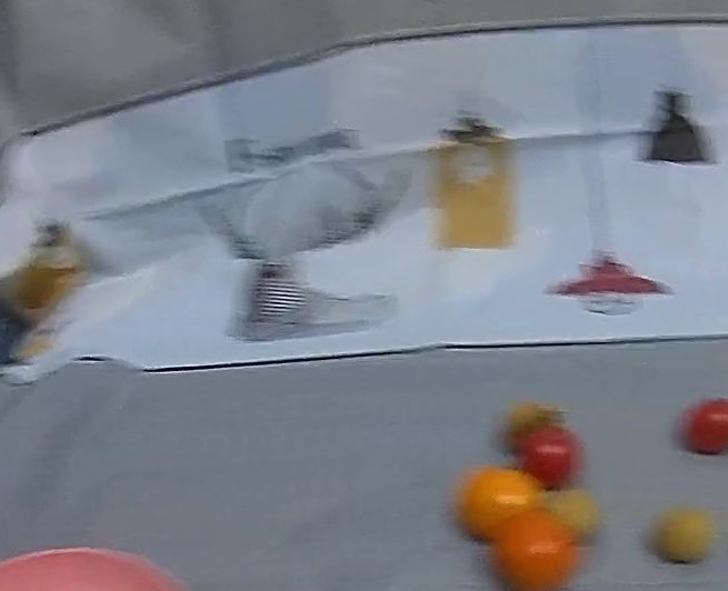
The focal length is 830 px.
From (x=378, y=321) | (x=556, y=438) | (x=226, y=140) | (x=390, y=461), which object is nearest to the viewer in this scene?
(x=556, y=438)

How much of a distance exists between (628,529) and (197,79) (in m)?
0.500

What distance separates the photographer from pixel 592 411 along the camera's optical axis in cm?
45.2

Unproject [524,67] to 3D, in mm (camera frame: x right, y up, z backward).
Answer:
(119, 181, -626)

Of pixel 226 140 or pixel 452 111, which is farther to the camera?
pixel 226 140

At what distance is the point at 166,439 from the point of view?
0.509 m

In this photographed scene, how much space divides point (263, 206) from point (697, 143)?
0.355m

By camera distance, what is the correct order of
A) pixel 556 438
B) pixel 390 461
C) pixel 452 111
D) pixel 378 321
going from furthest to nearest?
pixel 452 111 > pixel 378 321 > pixel 390 461 > pixel 556 438

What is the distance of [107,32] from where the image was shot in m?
0.670

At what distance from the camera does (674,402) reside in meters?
0.445

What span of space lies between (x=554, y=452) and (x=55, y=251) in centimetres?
46.2

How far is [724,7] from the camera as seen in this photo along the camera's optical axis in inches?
23.53

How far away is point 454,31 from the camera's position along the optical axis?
2.031 feet

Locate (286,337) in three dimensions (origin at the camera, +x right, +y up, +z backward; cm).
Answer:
(-5.5, -2.9, -59.1)

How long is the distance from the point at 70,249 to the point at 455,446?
1.349ft

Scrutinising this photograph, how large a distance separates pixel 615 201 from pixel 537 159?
0.231 feet

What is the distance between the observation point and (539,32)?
2.027 ft

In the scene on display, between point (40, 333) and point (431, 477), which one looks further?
point (40, 333)

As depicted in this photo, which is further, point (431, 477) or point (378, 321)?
point (378, 321)

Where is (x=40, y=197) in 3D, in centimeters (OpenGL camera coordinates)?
(-27.2, 9.1, -66.5)

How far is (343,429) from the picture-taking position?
0.485m

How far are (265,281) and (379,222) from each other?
103 mm

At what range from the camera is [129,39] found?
67.0 centimetres
